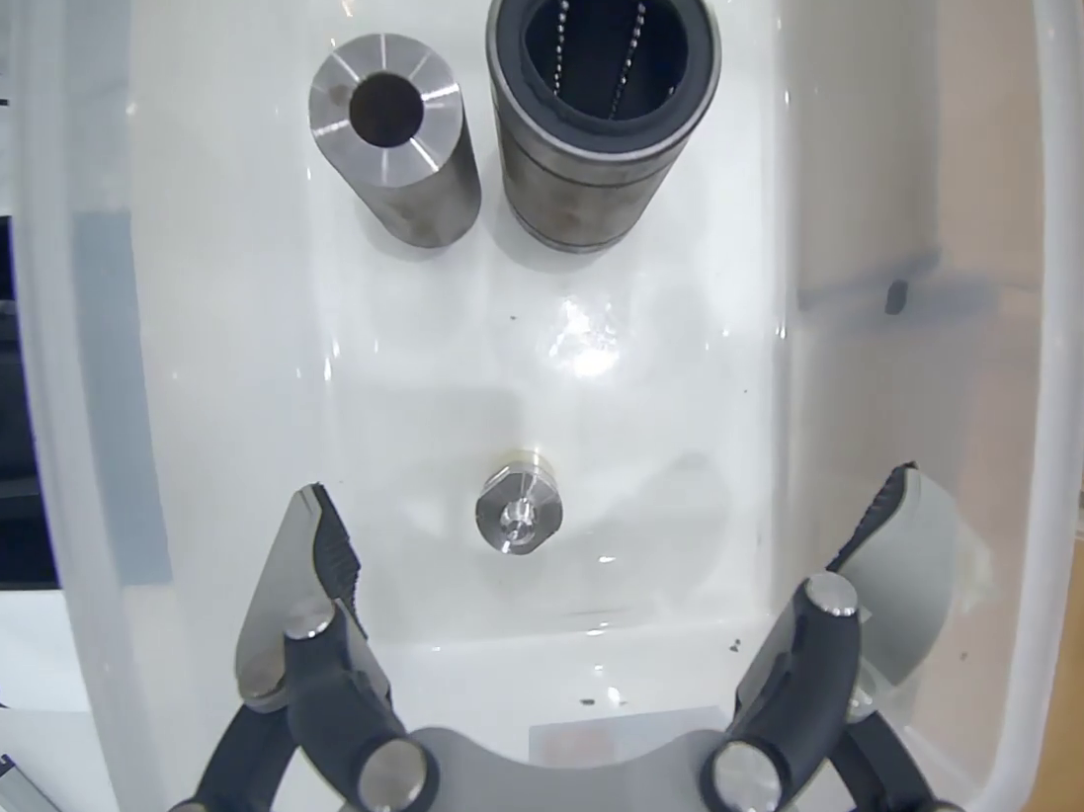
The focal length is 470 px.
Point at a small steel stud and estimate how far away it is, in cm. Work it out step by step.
Pixel: (516, 517)
Edges: (481, 535), (555, 480)
Apparent size = √((555 − 481)² + (535 − 480)²) = 92 px
Physical size ≈ 2.6 cm
Depth = focal length × physical size ÷ apparent size = 470 × 2.6 ÷ 92 = 13.3 cm
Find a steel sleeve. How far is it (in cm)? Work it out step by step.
Pixel: (390, 141)
Edges: (325, 157), (468, 127)
Apparent size = √((468 − 325)² + (157 − 127)²) = 146 px
Physical size ≈ 3.5 cm
Depth = focal length × physical size ÷ apparent size = 470 × 3.5 ÷ 146 = 11.3 cm
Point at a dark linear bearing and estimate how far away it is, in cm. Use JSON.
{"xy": [605, 100], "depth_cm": 12.9}
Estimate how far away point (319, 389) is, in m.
0.168
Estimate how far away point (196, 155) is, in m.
0.150
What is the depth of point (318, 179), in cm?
15.8
